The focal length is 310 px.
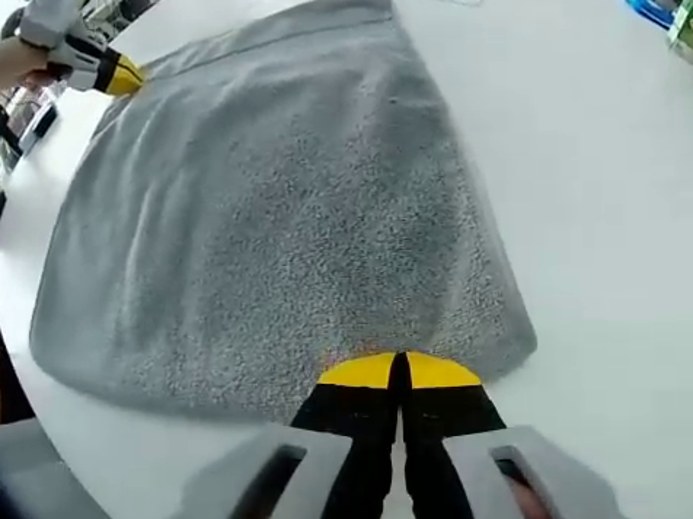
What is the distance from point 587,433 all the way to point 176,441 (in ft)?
0.648

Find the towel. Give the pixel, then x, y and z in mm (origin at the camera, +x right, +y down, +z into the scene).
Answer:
[272, 211], at (-37, -23, 150)

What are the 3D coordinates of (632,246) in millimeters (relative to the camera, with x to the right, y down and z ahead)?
(160, -1, 119)

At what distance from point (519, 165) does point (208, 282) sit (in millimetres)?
178

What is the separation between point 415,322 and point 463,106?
0.138 meters

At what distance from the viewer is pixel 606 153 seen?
0.140 m

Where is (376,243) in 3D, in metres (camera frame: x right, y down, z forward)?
(0.013, -0.007, 0.136)

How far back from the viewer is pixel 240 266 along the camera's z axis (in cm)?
14.4

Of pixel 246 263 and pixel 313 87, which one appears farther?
pixel 313 87

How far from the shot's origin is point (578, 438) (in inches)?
3.74

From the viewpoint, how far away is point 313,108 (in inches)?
6.69

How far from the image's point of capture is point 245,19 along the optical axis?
267mm

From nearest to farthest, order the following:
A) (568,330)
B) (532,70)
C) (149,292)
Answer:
1. (568,330)
2. (149,292)
3. (532,70)

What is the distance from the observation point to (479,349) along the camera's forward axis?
0.381 feet

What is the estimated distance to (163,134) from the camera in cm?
18.9

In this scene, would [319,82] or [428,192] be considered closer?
[428,192]

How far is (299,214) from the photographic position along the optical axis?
0.147m

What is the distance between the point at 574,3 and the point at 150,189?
543mm
